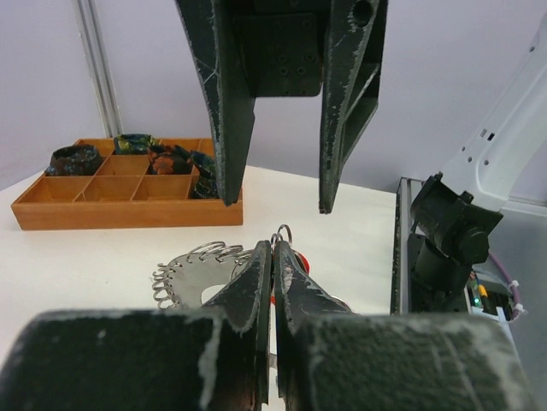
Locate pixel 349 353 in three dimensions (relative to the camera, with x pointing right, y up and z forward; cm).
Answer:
(0.7, -1.4, 3.1)

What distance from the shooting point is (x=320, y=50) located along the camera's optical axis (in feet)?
0.559

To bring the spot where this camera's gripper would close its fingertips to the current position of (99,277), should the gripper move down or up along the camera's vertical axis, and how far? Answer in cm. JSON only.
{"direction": "down", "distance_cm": 7.9}

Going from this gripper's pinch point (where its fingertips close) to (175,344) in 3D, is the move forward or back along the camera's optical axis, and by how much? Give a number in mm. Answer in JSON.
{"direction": "back", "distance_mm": 118}

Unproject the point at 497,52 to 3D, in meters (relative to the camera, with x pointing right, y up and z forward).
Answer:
(0.377, 0.261, 0.567)

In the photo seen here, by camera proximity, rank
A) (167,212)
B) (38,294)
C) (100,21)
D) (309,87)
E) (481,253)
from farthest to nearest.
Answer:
(100,21)
(167,212)
(38,294)
(481,253)
(309,87)

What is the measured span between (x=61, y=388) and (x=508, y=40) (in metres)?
0.726

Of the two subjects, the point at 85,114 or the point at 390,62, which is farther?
the point at 85,114

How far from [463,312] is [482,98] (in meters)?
0.411

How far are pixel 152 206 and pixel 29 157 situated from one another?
369 millimetres

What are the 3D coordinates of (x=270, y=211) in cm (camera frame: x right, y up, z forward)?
(-1.5, -1.1, 59.6)

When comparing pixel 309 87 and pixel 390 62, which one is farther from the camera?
pixel 390 62

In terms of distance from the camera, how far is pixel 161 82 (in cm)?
77.2

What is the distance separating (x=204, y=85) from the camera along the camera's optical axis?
14.7cm

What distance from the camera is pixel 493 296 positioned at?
44.3cm

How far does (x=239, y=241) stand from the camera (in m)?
0.524

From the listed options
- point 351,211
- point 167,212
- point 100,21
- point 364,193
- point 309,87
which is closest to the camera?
point 309,87

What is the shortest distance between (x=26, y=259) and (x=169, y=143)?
1.141 ft

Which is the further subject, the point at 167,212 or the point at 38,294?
the point at 167,212

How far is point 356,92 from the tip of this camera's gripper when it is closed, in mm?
81

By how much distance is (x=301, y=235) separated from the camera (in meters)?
0.544

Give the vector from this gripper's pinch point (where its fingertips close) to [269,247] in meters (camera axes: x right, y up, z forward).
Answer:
(-0.001, 0.002, -0.013)

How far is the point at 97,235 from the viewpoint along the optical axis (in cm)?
51.8

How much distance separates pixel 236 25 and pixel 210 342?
16.7 cm

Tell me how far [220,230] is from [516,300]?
0.428 meters

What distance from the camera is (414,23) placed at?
578 mm

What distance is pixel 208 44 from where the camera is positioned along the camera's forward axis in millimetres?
142
